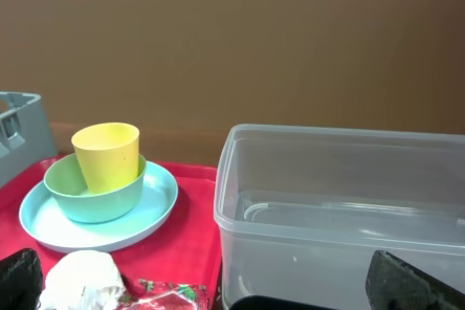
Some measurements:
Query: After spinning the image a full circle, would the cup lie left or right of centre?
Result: Left
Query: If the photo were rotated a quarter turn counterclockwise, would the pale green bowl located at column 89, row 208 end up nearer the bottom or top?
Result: Bottom
